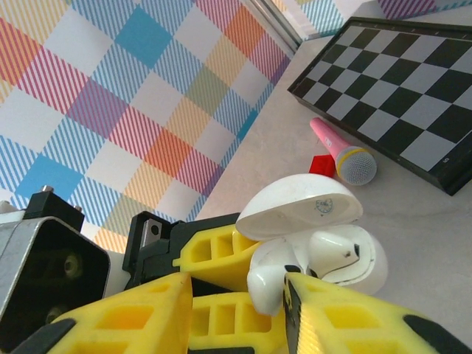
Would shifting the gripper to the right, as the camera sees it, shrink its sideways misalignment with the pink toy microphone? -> yes
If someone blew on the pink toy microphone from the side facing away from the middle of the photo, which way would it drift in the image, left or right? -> left
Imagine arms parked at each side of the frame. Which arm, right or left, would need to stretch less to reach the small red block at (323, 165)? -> right
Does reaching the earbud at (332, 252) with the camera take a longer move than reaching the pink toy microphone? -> no
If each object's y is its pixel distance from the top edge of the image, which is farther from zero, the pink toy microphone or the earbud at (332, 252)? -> the earbud
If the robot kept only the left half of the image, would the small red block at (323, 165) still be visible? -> no
